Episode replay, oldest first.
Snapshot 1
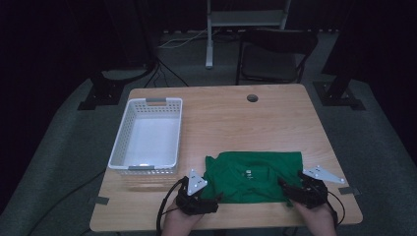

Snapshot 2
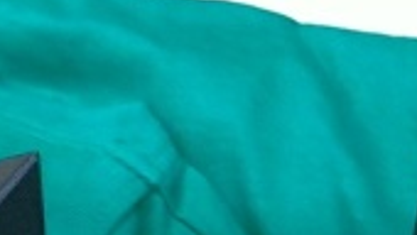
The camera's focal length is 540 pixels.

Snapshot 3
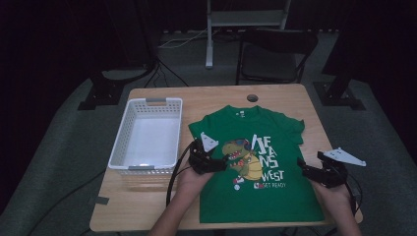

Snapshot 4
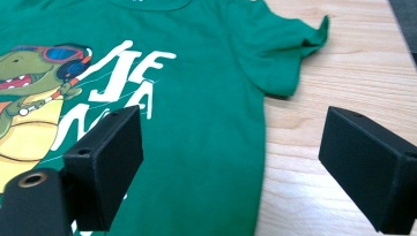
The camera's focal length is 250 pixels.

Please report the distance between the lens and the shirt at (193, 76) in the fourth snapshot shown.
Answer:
22.1 cm.
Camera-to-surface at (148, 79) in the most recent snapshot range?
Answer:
22.2 cm.
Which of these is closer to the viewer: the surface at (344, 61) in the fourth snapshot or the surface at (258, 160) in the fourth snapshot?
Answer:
The surface at (258, 160) in the fourth snapshot.
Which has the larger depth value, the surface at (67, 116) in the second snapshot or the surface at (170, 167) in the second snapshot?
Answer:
The surface at (67, 116) in the second snapshot.
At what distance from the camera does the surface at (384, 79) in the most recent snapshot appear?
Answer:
21.4 cm.
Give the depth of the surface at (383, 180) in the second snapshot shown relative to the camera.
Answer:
15.8 cm.
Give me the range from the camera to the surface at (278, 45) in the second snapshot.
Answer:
18.3 cm.
